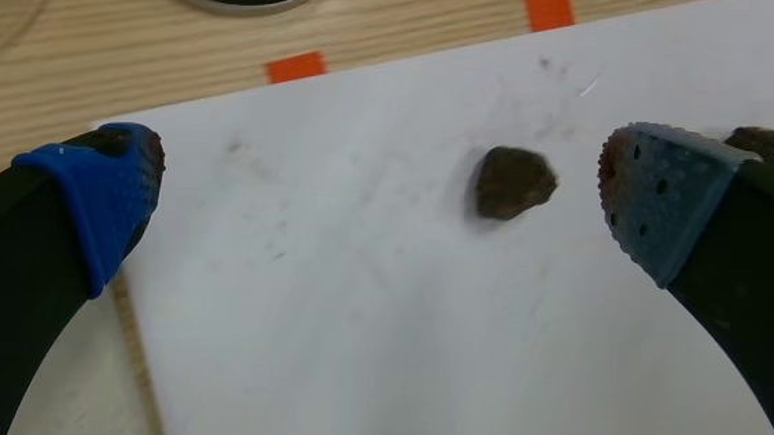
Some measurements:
- Which side should I shove the dark stone near (751, 139) from, right or left, so it slides out of the frame across the more distant side edge?
= right
- If the dark stone near (751, 139) were shoved sideways into the small dark brown rock near (517, 180), which side of the dark stone near (751, 139) would take the hit, right or left, as the camera sees it?
= left
